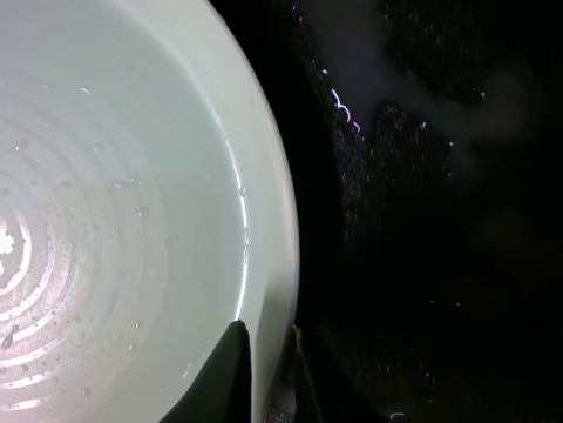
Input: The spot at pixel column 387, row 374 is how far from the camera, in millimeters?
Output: It's 111 mm away.
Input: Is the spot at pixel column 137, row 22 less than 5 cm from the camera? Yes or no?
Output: No.
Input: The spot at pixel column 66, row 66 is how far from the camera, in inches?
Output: The depth is 4.2 in.
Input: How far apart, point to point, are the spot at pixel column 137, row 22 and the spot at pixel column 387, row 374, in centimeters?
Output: About 12.3 cm, straight-line.
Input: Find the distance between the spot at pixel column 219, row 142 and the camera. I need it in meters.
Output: It's 0.109 m away.
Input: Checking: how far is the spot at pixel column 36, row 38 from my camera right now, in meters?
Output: Depth: 0.107 m.
